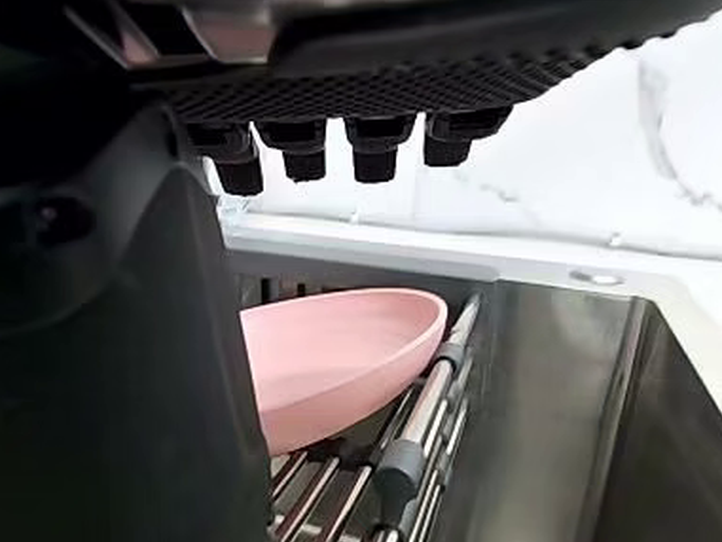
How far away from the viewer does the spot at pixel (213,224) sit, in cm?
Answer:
6.4 cm
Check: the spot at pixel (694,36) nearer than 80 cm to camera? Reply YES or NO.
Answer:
YES
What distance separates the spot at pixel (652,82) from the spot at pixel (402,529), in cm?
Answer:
40.1 cm
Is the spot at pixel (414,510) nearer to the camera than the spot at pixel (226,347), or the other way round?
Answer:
the spot at pixel (226,347)
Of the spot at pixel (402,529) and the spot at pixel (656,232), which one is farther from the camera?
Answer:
the spot at pixel (656,232)
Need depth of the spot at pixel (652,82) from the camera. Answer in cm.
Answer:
43.0 cm
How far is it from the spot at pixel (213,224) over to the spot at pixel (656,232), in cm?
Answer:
45.4 cm
